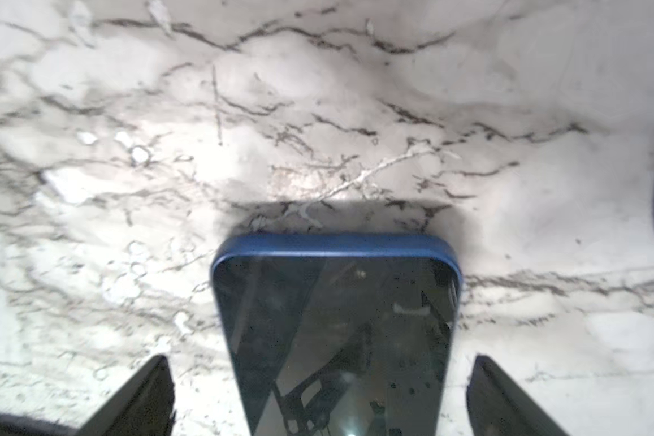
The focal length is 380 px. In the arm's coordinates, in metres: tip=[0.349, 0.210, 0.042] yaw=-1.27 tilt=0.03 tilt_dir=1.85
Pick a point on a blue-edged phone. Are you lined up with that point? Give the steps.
Blue-edged phone: pixel (338, 307)
Going straight down, the gripper lands at: (330, 307)
Error right in the image ≈ 0.003 m
Error up in the image ≈ 0.000 m
Image right, in the arm's axes = (cos(yaw), sin(yaw)) = (cos(-1.27), sin(-1.27)) = (0.296, -0.955)
Image up, in the arm's axes = (-sin(yaw), cos(yaw)) = (0.955, 0.296)
Move = error right * image right + error up * image up = 0.003 * (0.296, -0.955) + 0.000 * (0.955, 0.296) = (0.001, -0.003) m
New position = tip + move = (0.349, 0.210) + (0.001, -0.003) = (0.350, 0.207) m
Distance to move = sqrt(0.001^2 + (-0.003)^2) = 0.003 m
Lined up (within 0.02 m)? 0.003 < 0.02, so yes
